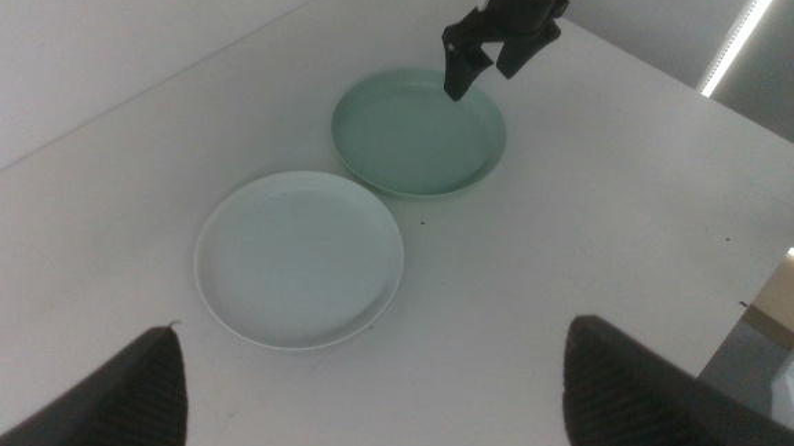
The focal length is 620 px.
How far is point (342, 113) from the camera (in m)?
0.67
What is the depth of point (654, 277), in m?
0.56
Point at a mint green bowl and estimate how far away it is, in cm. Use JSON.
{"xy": [418, 141], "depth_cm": 65.8}
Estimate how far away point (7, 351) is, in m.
0.53
